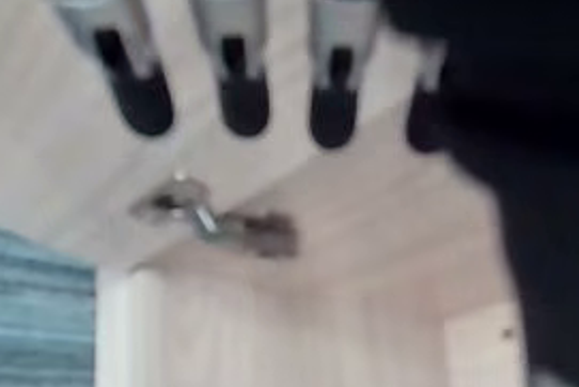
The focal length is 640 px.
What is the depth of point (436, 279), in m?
0.520
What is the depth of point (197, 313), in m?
0.477
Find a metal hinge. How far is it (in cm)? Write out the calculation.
Location: (268, 238)
Opposite edges: (148, 192), (297, 244)
Span in the image = sqrt((297 - 148)^2 + (244 - 192)^2) = 158 px
Actual span ≈ 10.0 cm
Depth = focal length * actual span / span in the image = 640 * 10.0 / 158 = 40.5 cm
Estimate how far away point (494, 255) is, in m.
0.465
